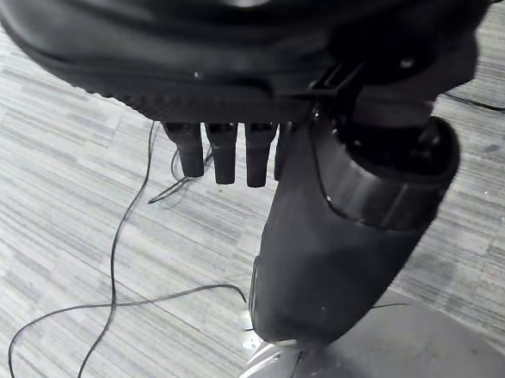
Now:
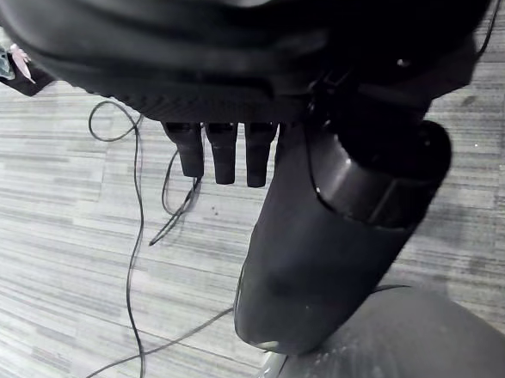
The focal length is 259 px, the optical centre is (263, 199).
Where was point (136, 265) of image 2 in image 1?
[129, 218]
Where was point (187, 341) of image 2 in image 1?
[162, 303]
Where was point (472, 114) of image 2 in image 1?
[491, 162]
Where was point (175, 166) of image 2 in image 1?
hidden
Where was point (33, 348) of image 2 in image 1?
[6, 271]
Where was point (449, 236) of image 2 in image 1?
[436, 270]
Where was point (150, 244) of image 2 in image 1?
[149, 202]
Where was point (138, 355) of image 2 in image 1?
[109, 304]
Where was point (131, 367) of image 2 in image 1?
[99, 313]
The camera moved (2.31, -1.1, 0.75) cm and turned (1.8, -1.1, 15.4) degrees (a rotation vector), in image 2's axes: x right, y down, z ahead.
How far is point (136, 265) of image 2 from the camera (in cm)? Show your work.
Same point in image 1: (129, 218)
Lens distortion: small
Corrected for the turn = (129, 218) rotated by (-1.8, 1.1, -15.4) degrees = (145, 260)
Disparity in x = 145 - 136 = 9 px, too small to triangulate
Depth by eye ≈ 72.0 cm
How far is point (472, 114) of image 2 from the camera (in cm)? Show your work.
Same point in image 1: (491, 162)
Lens distortion: small
Corrected for the turn = (491, 162) rotated by (-1.8, 1.1, -15.4) degrees = (481, 109)
Disparity in x = 481 - 472 = 9 px, too small to triangulate
Depth by eye ≈ 51.5 cm
